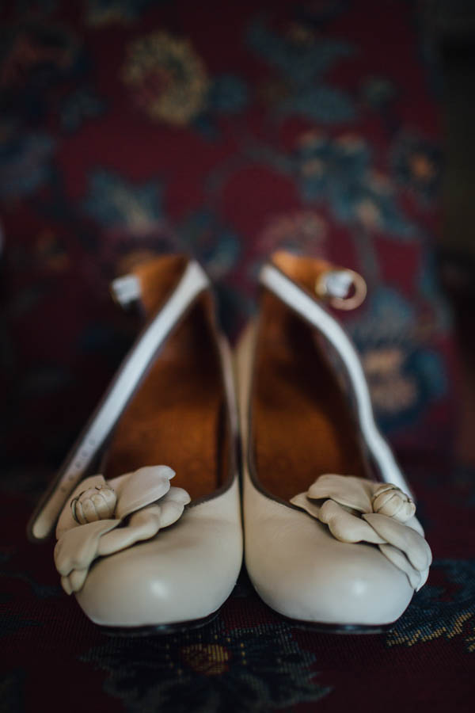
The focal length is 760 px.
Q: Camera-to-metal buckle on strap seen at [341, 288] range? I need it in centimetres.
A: The camera is 38.0 centimeters from the metal buckle on strap seen at [341, 288].
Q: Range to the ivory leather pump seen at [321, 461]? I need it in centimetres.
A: About 35.4 centimeters from the camera.
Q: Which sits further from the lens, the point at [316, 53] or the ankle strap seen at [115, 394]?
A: It's the point at [316, 53].
